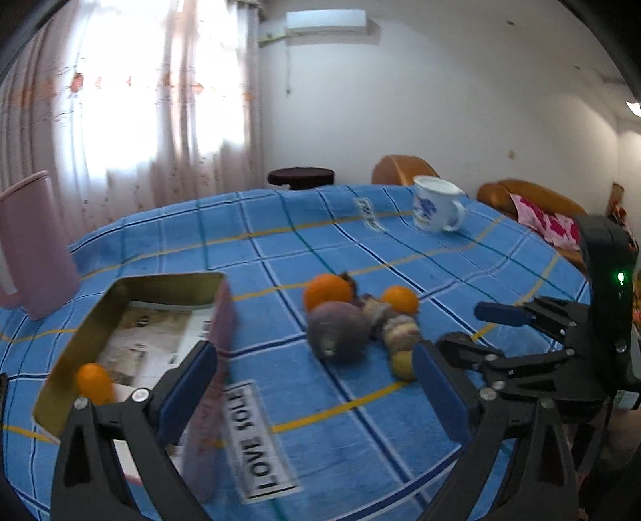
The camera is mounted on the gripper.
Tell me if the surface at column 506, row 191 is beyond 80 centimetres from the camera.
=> yes
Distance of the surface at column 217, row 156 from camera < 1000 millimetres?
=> no
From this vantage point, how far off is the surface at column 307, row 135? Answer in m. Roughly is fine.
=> 2.24 metres
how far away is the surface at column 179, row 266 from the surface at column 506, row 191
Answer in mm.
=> 2768 millimetres
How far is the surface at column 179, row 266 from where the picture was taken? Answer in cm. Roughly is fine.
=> 32 centimetres
